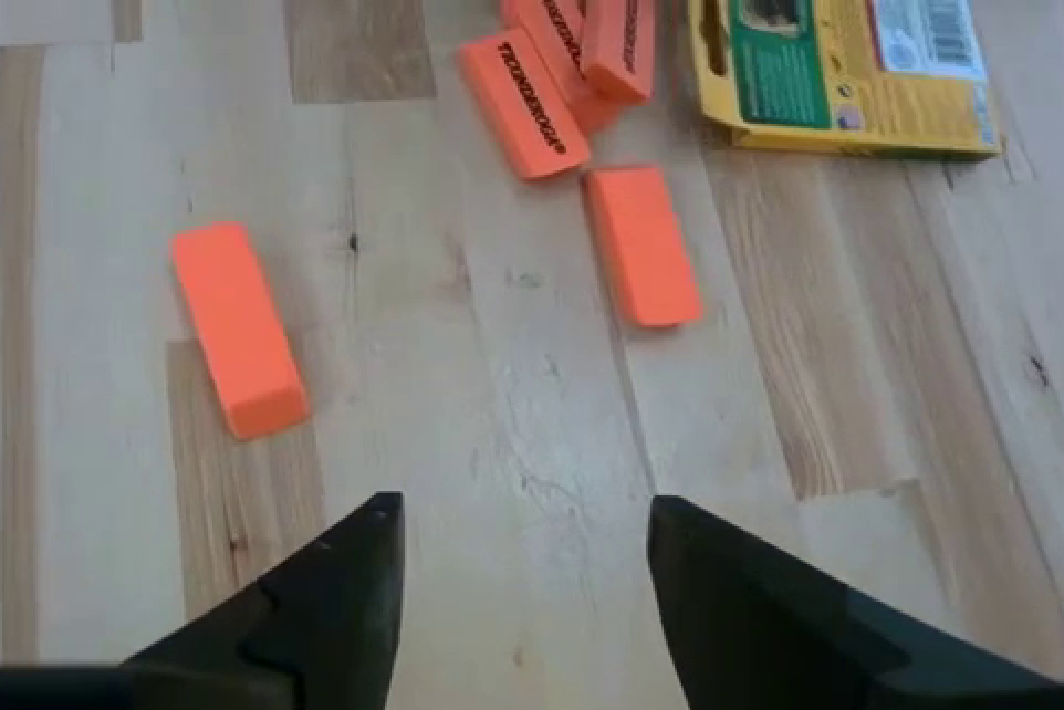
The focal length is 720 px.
Suppose a robot drags the orange eraser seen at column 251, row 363 a little to the left. Relative to the image, is that toward the centre or away from the centre? Answer: away from the centre
In a horizontally flipped, selfie-style version of this photo, is the box seen at column 830, row 76 on the right or left? Answer: left
